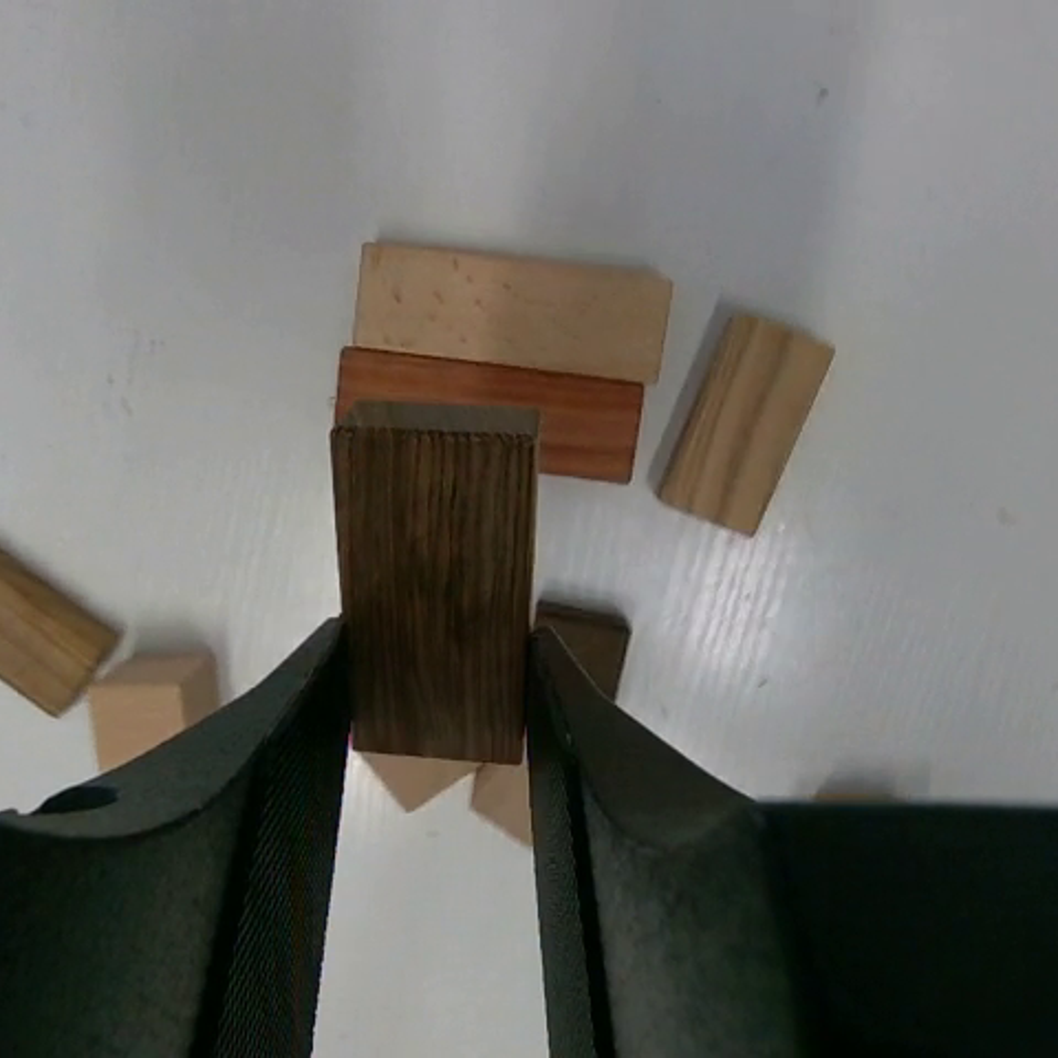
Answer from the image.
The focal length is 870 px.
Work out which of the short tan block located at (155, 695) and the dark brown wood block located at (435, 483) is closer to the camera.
the dark brown wood block
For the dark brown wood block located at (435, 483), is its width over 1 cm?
yes
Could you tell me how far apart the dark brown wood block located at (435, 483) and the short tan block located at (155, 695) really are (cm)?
My estimate is 17.0 cm.
